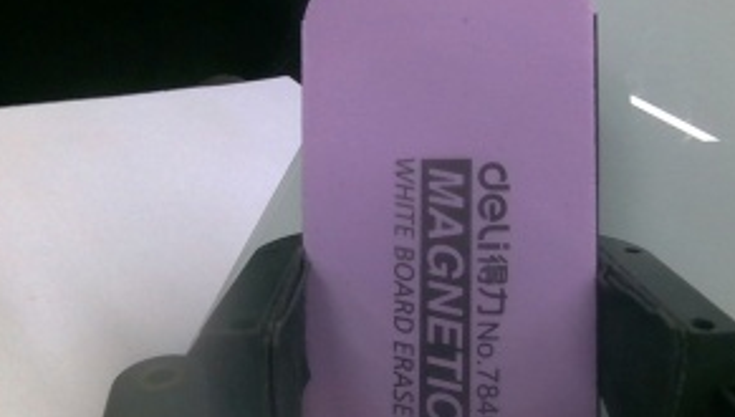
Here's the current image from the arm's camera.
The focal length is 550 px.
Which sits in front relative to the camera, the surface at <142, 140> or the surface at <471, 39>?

Pretty sure it's the surface at <471, 39>.

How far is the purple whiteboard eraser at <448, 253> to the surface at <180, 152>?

Straight line: 351 mm.

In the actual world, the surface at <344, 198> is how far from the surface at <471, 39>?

About 32 mm.

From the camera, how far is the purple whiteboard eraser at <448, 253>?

About 86 mm from the camera.

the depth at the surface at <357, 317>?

88 mm from the camera.

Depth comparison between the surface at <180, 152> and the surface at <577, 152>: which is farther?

The surface at <180, 152>, I'd say.

